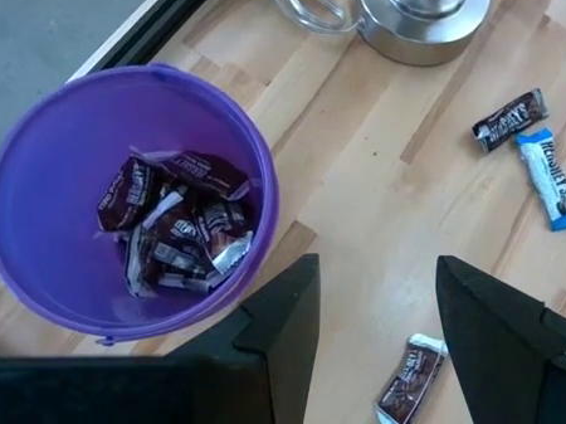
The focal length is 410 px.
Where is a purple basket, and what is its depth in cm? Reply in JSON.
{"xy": [151, 108], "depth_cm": 26.1}
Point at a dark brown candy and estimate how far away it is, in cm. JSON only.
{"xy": [525, 110], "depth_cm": 36.9}
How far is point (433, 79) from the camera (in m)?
0.38
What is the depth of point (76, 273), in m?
0.25
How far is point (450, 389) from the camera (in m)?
0.32
